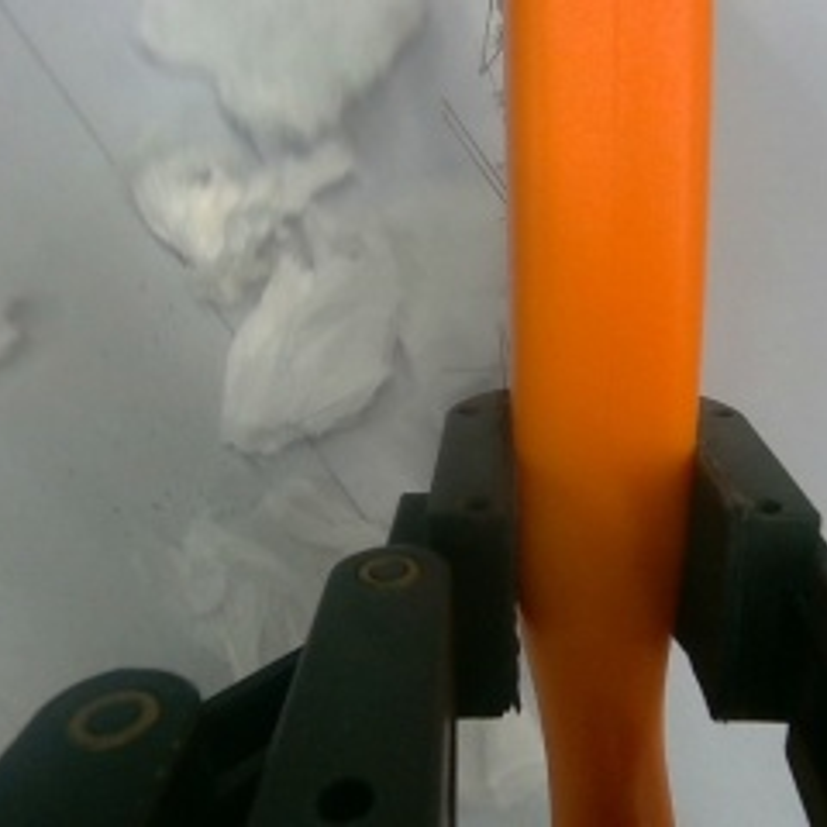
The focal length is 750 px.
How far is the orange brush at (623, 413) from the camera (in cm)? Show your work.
Actual size ≈ 2.2 cm
Endpoints: (511, 413), (697, 413)
Apparent size = 697 − 511 = 186 px
Depth = focal length × actual size ÷ apparent size = 750 × 2.2 ÷ 186 = 8.9 cm
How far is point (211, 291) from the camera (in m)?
0.179
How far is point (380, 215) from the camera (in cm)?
18.3
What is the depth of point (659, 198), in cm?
8.0
